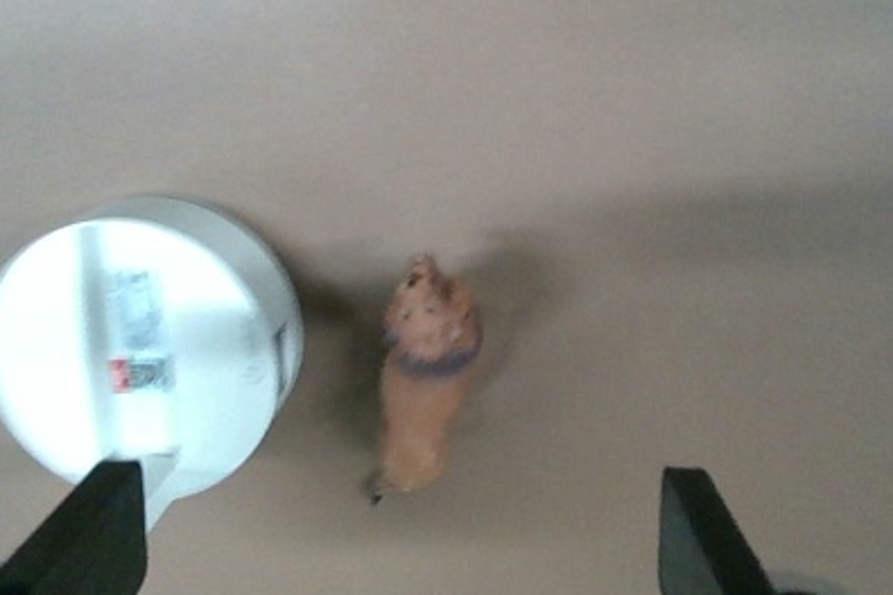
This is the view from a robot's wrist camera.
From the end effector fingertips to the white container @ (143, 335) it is 21.1 centimeters.
